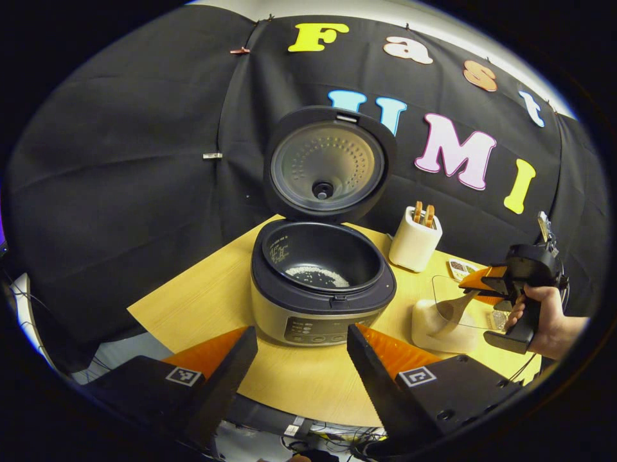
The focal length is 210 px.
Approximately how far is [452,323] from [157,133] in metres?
1.109

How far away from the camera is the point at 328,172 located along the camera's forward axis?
14.87 inches

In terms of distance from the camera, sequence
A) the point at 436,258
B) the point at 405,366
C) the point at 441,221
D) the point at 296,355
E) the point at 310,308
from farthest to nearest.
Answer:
the point at 441,221 → the point at 436,258 → the point at 296,355 → the point at 310,308 → the point at 405,366

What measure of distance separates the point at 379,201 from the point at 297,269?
1.889 ft

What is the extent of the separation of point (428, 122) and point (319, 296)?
34.92 inches

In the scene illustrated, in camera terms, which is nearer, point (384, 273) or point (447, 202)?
point (384, 273)

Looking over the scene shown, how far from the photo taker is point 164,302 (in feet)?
1.077

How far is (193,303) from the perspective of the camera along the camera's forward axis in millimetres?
353

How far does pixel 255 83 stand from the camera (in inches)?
29.67

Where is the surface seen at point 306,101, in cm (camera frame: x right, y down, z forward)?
(-0.5, -67.7, 76.9)

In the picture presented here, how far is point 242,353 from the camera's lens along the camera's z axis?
106 mm

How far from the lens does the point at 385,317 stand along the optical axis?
1.313ft

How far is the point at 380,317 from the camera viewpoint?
1.309ft

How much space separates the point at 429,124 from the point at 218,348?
0.996 m

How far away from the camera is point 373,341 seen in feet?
0.373

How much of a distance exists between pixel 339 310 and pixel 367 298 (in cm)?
5.0

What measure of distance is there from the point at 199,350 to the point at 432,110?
104.7cm

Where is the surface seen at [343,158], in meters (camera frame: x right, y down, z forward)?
(0.065, -0.151, 0.352)

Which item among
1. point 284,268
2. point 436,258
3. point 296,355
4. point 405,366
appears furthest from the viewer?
point 436,258

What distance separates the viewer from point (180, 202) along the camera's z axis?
2.614ft

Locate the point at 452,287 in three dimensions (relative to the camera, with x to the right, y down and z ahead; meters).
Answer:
(0.459, 0.202, 0.513)

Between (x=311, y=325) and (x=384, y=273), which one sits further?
(x=384, y=273)
